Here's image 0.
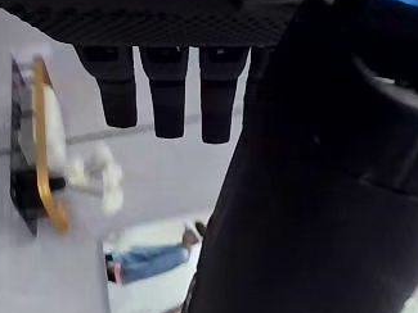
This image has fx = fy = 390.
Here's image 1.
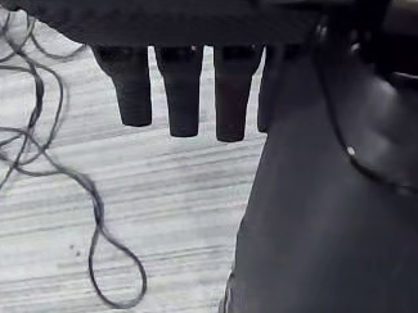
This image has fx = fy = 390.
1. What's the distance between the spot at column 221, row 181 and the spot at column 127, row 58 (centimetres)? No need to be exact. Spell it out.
Fifty centimetres.
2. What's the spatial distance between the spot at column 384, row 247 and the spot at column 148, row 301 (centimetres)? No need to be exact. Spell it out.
Fifty-eight centimetres.
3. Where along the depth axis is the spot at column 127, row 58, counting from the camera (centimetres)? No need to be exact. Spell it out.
Eleven centimetres.
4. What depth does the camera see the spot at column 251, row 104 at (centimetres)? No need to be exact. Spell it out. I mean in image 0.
Seven centimetres.
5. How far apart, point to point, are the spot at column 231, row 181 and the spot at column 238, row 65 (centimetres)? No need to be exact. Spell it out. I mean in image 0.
Six centimetres.
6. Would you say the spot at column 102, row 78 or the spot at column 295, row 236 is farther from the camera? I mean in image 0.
The spot at column 102, row 78.
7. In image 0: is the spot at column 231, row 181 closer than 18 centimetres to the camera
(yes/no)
Yes.
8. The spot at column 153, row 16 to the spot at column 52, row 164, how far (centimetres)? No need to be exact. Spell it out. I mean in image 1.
Sixty-nine centimetres.
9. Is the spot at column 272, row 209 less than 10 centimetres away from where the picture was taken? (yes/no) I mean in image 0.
Yes.
